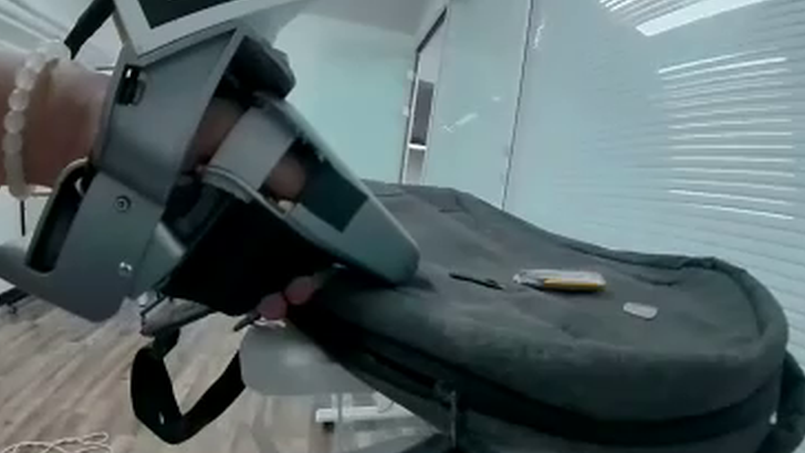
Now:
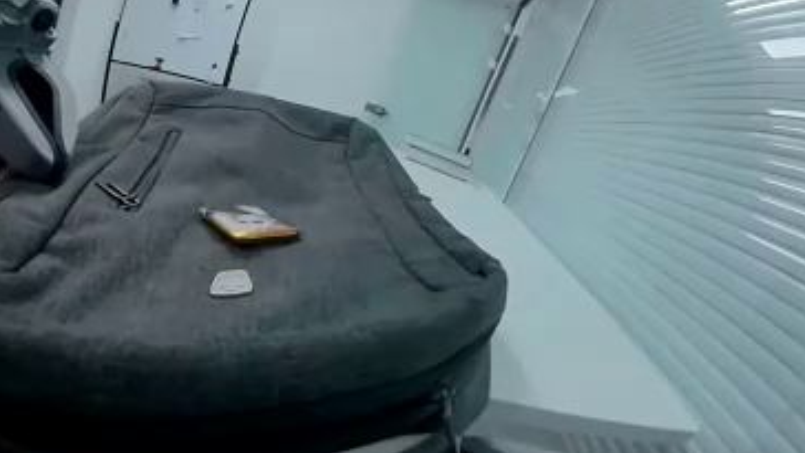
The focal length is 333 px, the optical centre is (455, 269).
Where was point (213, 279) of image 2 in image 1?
[635, 310]
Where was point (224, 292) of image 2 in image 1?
[653, 312]
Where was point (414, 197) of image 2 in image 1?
[560, 238]
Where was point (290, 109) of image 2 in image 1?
[413, 189]
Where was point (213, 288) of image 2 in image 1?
[646, 313]
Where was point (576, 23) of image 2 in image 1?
[510, 61]
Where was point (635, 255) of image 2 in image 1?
[667, 236]
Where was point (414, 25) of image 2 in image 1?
[326, 92]
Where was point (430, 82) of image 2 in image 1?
[355, 143]
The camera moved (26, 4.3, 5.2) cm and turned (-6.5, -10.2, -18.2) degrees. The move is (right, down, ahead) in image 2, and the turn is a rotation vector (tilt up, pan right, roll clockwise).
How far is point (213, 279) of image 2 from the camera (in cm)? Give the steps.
Same point in image 1: (635, 310)
Lens distortion: too large to triangulate
Estimated depth ≈ 13.9 cm
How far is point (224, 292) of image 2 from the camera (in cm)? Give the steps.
Same point in image 1: (653, 312)
Lens distortion: too large to triangulate
Estimated depth ≈ 13.3 cm
